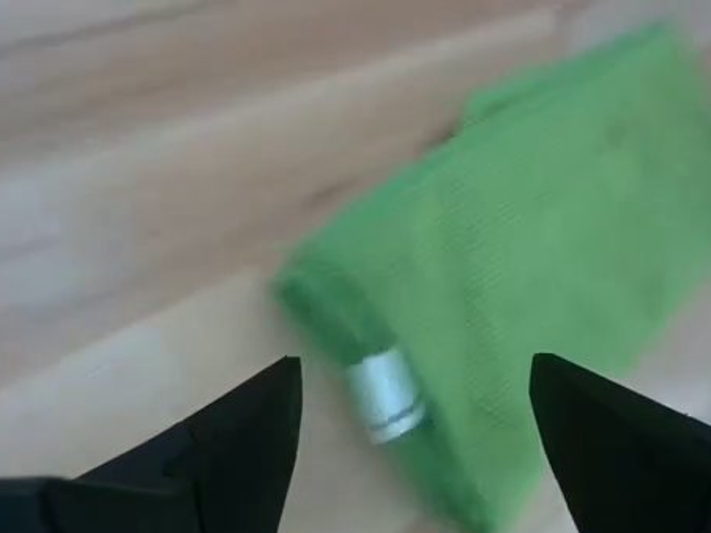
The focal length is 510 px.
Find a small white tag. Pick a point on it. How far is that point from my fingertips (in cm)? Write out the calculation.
Where the fingertips would meet: pixel (414, 378), depth ≈ 11.0 cm
Small white tag: pixel (382, 383), depth ≈ 14.2 cm
Ahead = object depth - fingertip depth = 14.2 - 11.0 = 3.2 cm
Right of the fingertips ≈ -0.6 cm
Down from the fingertips ≈ 0.7 cm
Distance = sqrt(ahead^2 + right^2 + down^2) = sqrt(3.2^2 + (-0.6)^2 + 0.7^2) = 3.3 cm
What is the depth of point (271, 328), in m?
0.140
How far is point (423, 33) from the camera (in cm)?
18.4
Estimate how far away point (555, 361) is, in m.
0.101
